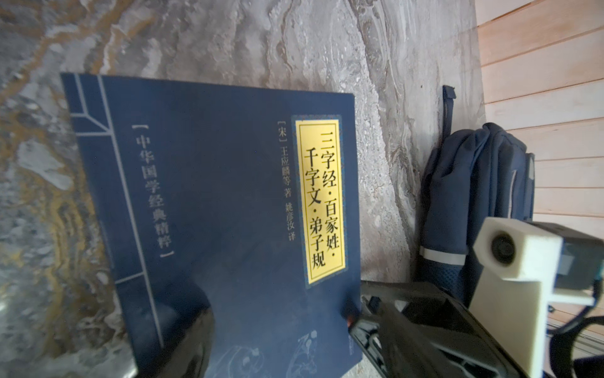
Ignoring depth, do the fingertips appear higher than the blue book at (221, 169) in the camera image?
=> no
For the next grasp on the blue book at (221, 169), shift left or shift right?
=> left
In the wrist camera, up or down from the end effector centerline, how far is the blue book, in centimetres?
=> up: 5.5 centimeters
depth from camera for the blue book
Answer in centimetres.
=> 9.4 centimeters
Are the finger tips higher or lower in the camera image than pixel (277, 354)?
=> higher
